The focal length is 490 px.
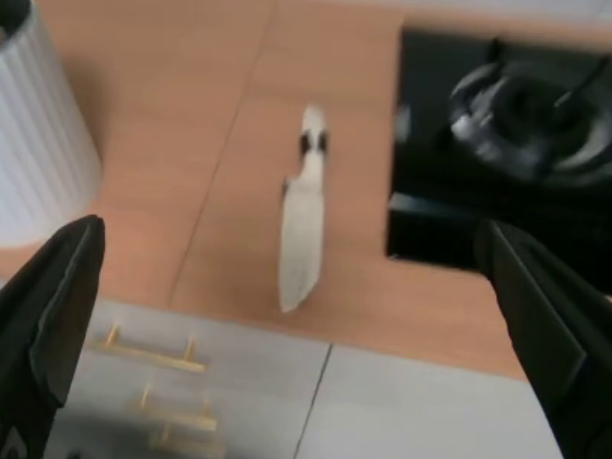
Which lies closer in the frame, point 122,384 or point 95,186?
point 95,186

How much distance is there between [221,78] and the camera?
2.107 feet

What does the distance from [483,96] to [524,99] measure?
46mm

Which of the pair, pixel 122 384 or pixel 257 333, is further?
pixel 122 384

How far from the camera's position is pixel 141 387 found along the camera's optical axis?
0.757 m

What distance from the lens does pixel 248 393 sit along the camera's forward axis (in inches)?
27.87

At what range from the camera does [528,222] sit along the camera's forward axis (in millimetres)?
545

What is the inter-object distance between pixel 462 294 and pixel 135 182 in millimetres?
356

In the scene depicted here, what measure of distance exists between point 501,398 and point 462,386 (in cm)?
4.3

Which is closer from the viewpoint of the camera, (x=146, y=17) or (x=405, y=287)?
(x=405, y=287)

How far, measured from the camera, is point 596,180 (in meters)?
0.592

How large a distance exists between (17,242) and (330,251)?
0.306 m

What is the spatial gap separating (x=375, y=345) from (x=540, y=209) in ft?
0.833

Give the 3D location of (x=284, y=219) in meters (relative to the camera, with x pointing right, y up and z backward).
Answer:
(-0.024, 0.009, -0.502)

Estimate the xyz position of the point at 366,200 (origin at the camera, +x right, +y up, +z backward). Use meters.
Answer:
(0.063, 0.031, -0.543)

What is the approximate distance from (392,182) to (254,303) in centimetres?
21.5

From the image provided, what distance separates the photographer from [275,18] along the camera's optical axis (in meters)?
0.737

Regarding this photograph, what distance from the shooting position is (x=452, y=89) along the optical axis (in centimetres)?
66.6

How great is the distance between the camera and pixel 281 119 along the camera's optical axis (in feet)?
1.989

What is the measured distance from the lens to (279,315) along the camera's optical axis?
1.479ft

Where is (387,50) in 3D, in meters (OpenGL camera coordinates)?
(0.112, 0.251, -0.714)
